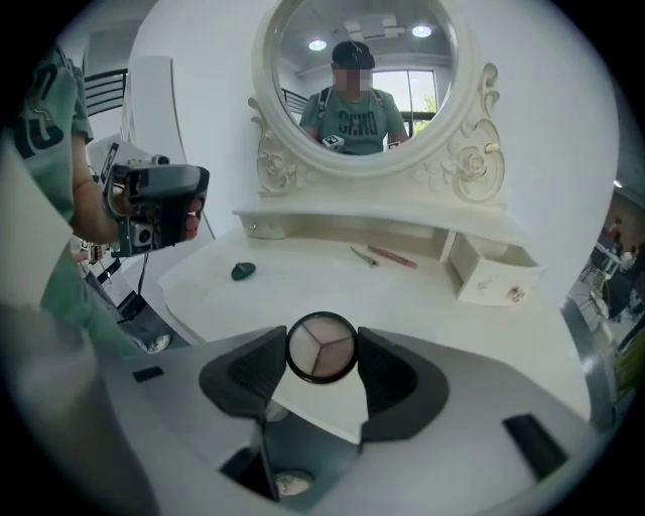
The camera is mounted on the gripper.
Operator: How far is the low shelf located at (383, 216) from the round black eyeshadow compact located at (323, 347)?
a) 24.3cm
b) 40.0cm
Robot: a)
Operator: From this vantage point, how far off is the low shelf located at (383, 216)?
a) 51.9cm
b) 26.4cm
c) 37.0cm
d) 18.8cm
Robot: b)
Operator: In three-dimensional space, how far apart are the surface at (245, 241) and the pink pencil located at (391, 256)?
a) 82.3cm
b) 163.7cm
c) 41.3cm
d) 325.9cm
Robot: c)
